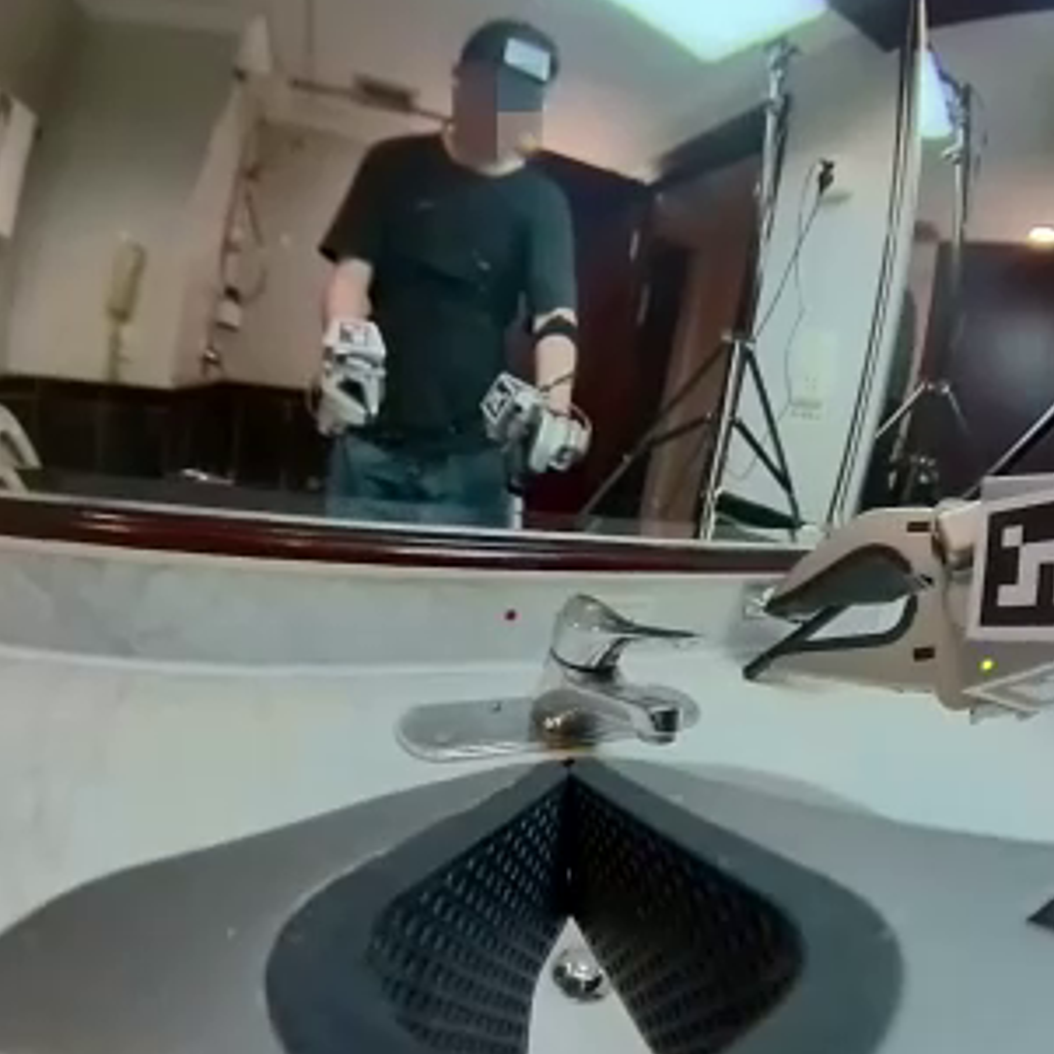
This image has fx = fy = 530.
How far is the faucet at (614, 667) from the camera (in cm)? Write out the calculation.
Actual size ≈ 9.0 cm
Opposite edges: (614, 611), (614, 733)
Apparent size = 733 - 611 = 122 px
Depth = focal length * actual size / apparent size = 530 * 9.0 / 122 = 39.1 cm
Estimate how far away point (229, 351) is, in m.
1.58
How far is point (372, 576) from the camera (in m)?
0.42
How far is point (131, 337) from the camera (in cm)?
128.2
